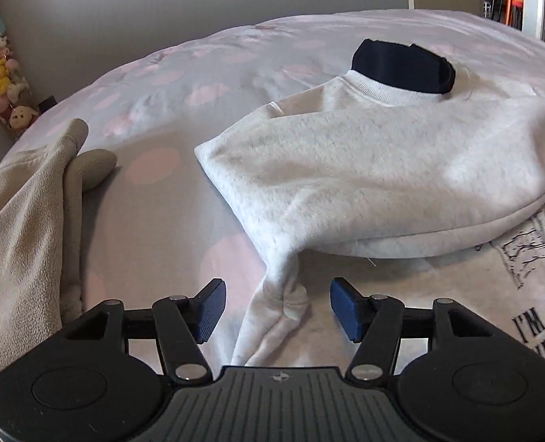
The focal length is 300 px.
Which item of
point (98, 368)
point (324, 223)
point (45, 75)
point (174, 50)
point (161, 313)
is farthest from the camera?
point (45, 75)

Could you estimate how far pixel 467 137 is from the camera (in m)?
0.222

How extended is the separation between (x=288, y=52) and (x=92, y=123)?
0.410 m

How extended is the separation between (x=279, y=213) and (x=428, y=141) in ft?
0.514

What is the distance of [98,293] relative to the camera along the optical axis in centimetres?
21.0

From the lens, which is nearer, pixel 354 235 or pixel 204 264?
pixel 354 235

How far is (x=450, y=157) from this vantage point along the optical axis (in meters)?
0.215

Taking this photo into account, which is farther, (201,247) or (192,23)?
(192,23)

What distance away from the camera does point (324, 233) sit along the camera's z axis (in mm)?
158

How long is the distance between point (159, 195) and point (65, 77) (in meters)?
1.793

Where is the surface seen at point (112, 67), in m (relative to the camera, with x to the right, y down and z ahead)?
(-0.945, -0.895, 1.404)

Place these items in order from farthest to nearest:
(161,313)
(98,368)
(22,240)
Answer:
(22,240) > (161,313) > (98,368)

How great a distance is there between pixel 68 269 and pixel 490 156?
1.191 feet

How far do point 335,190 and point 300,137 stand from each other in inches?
3.87

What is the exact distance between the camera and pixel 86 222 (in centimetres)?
27.3

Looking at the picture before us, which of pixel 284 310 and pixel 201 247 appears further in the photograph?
pixel 201 247

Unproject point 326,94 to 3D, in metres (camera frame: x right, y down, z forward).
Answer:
(0.064, -0.151, 0.331)

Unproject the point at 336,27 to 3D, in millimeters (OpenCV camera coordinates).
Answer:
(164, -505, 648)

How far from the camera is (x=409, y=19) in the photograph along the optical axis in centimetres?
66.9

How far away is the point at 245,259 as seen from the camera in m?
0.211

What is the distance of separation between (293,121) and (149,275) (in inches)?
7.23

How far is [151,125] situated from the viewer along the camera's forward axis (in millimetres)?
395

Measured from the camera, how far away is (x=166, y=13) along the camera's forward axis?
1.276 m
